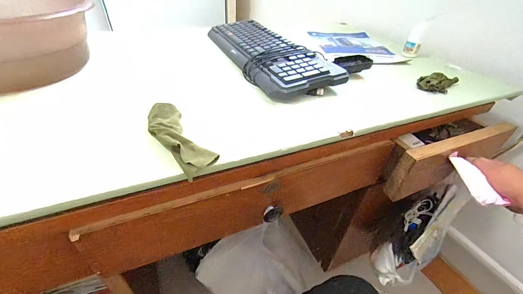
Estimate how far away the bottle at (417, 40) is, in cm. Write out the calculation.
Endpoints: (423, 20), (407, 57)
Real size ≈ 10.7 cm
Apparent size = √((423 - 407)² + (57 - 20)²) = 40 px
Focal length ≈ 240 px
Depth = focal length × real size / apparent size = 240 × 10.7 / 40 = 64.2 cm
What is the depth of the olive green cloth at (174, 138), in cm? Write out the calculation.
Endpoints: (153, 105), (205, 167)
Real size ≈ 10.8 cm
Apparent size = √((205 - 153)² + (167 - 105)²) = 81 px
Depth = focal length × real size / apparent size = 240 × 10.8 / 81 = 32.0 cm
